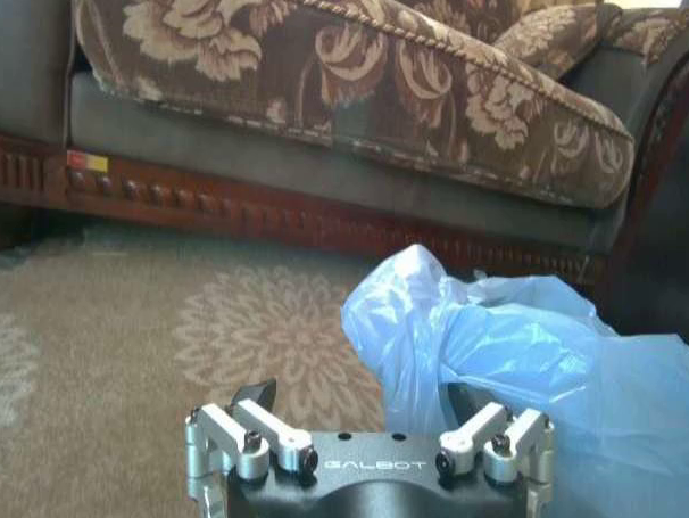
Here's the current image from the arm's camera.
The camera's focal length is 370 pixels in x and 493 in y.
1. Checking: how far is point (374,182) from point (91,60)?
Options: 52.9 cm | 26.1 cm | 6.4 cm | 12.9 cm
52.9 cm
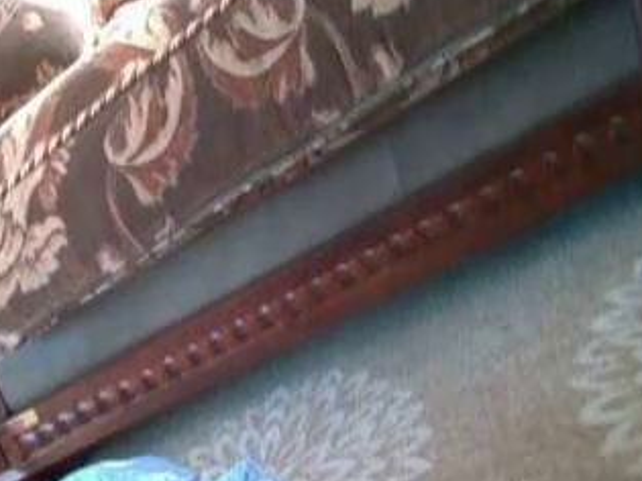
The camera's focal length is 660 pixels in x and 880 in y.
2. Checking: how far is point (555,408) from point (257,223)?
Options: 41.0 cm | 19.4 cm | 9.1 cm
41.0 cm
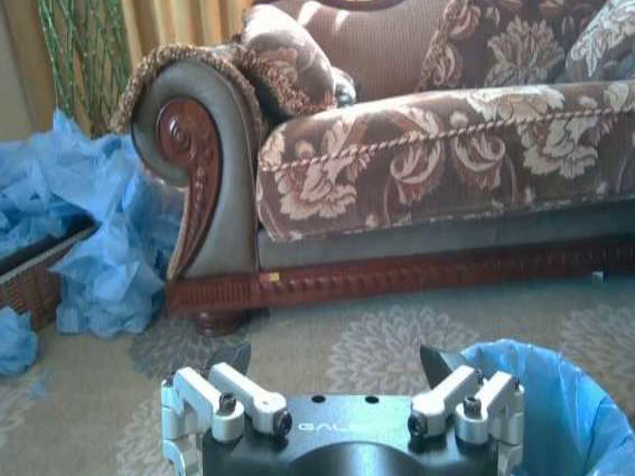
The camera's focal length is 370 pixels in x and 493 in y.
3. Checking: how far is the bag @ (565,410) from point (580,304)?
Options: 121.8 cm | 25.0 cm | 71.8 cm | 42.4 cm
71.8 cm
